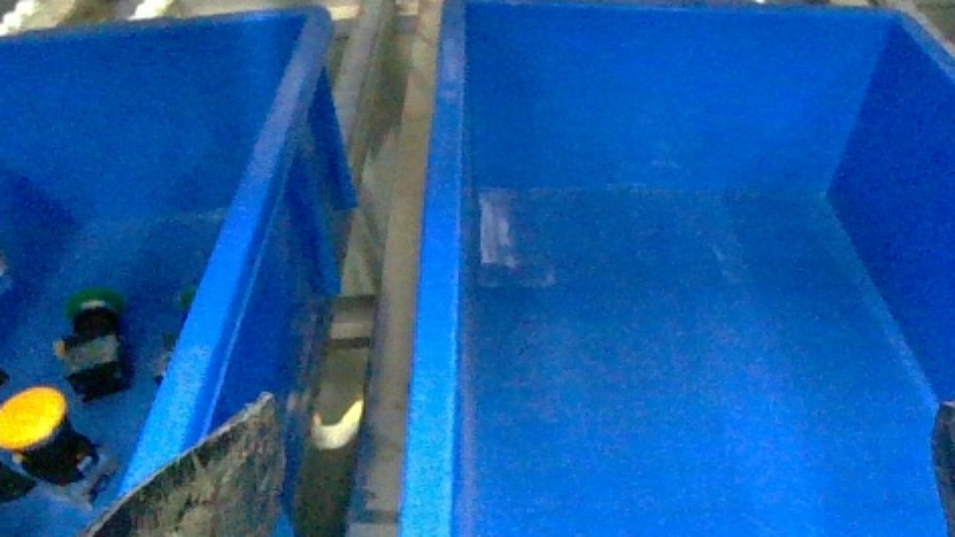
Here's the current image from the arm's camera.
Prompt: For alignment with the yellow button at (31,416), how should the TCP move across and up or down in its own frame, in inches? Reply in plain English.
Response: To center the yellow button at (31,416) on the tool axis, the gripper moves 10.6 inches to the left and 8.3 inches down.

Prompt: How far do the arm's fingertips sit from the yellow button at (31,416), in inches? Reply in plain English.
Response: The Euclidean distance from the gripper fingertips to the yellow button at (31,416) is 16.4 inches.

